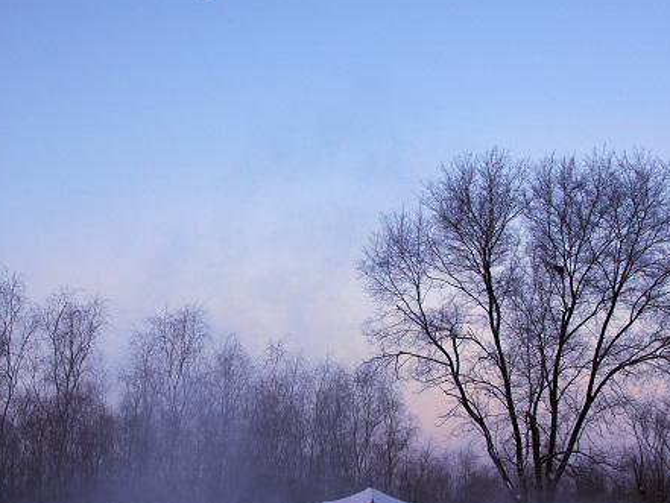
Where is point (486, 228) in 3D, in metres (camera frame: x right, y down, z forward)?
(4.78, -0.69, 26.48)

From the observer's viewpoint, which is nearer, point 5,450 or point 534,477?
point 534,477

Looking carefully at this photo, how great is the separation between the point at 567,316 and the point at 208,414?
1660 centimetres

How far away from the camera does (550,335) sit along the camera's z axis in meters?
25.9

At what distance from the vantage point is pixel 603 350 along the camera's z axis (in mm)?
25053

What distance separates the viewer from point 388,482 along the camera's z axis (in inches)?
1695

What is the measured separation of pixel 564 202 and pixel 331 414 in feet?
66.5

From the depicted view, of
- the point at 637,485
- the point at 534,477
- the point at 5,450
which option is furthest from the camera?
the point at 637,485

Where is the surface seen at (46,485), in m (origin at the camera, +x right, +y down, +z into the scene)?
(-10.87, 8.81, 30.37)

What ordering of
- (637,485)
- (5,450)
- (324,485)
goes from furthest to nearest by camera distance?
(637,485)
(324,485)
(5,450)

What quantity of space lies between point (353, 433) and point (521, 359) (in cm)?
1859

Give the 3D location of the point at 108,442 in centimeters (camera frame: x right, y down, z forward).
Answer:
(-923, 781, 3310)

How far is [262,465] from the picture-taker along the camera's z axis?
35762mm

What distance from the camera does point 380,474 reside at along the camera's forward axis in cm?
4319

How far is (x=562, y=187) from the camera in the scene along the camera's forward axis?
26745 millimetres

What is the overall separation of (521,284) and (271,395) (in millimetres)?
16055

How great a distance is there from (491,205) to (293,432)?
58.7 feet

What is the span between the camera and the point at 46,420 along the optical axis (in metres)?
32.3

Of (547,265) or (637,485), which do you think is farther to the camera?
(637,485)

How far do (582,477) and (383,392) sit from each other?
1973 cm

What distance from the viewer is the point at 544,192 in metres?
26.9

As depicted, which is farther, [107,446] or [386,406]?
[386,406]

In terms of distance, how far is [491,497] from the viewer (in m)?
55.0
